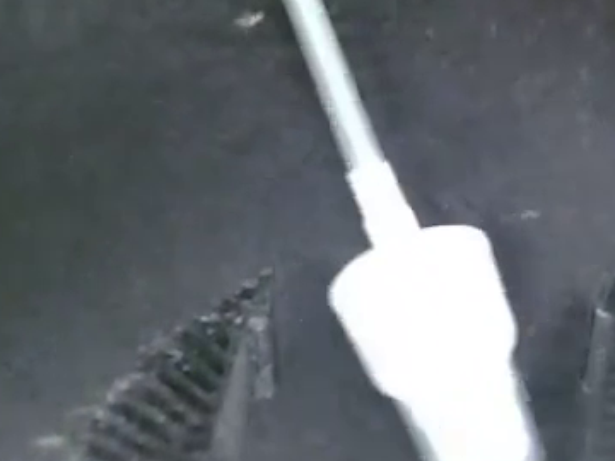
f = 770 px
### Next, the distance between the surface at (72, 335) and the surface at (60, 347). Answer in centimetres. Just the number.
0.3

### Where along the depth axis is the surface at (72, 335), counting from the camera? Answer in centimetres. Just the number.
14.0

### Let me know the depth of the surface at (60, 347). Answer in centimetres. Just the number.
14.1

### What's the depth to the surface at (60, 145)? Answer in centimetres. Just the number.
12.9

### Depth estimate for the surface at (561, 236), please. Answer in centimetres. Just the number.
13.0

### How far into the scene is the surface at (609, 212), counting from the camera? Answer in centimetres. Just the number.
12.9

